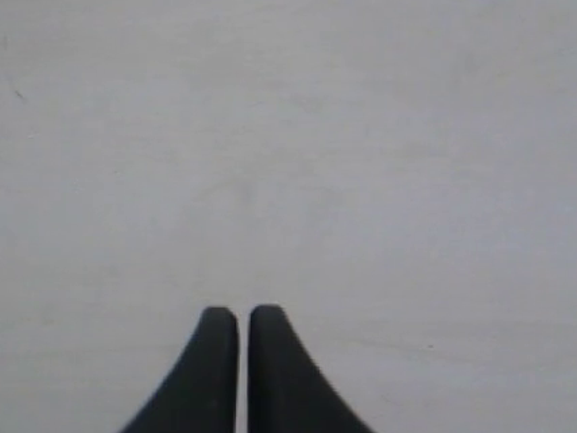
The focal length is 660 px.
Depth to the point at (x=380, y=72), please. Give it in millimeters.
Looks like 321 mm.

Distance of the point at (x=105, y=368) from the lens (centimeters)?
The camera is 29.7 cm from the point at (x=105, y=368).

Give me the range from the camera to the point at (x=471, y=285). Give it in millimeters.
Approximately 310 mm.

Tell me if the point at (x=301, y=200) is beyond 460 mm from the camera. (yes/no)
no

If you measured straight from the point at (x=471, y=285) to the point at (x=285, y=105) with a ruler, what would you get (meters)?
I get 0.119 m.

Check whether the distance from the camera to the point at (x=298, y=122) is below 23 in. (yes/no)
yes

